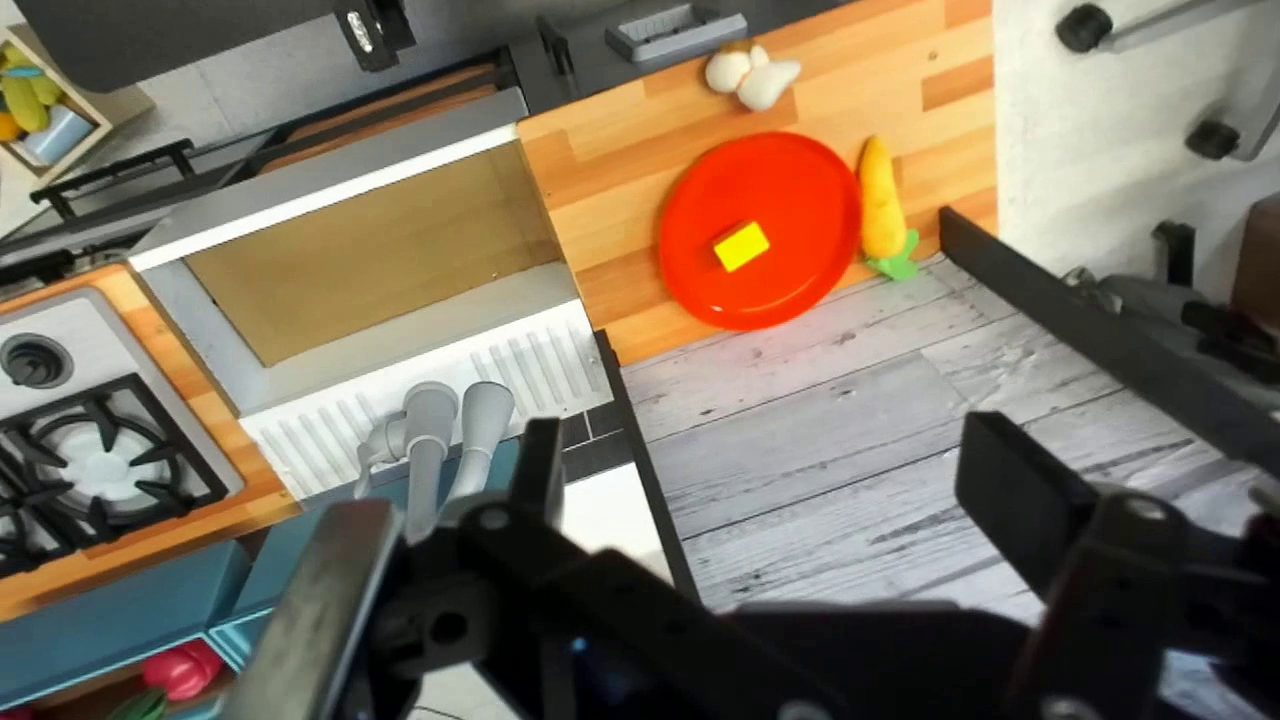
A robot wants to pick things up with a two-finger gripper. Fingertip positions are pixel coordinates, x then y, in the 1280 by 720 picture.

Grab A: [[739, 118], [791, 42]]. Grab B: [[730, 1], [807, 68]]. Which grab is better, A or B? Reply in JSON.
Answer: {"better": "A", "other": "slips"}

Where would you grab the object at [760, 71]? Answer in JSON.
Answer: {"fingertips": [[728, 112], [768, 32]]}

